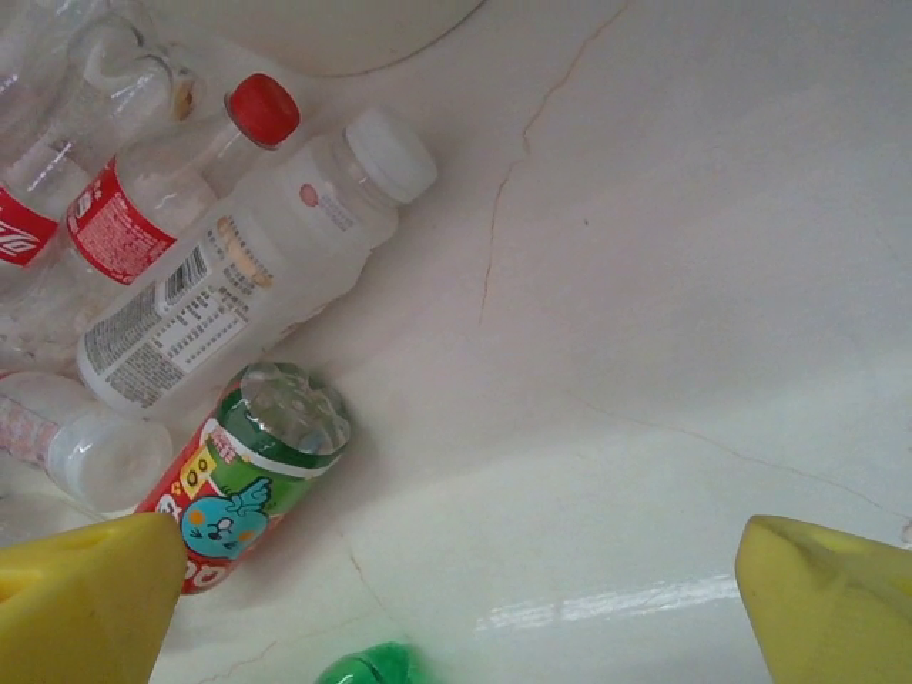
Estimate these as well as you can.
Scanning the photo from top to bottom, which of the white-capped bottle @ (242, 271) or the cartoon-labelled bottle @ (242, 478) would you reach first?
The white-capped bottle.
To push the white-capped bottle @ (242, 271) off the nearer of the photo's left and right edges, which side of it do I poke, left or right?
Right.
To get farther from the cartoon-labelled bottle @ (242, 478), which way should the gripper slide sideways in the camera's view, right or left?
Right.
